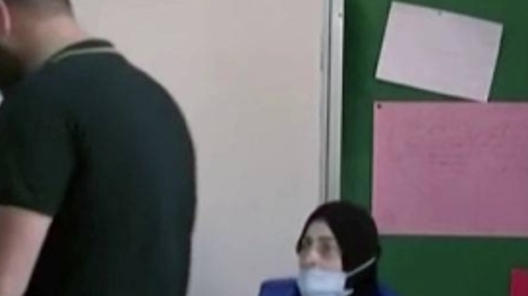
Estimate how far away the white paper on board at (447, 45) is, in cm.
323.0
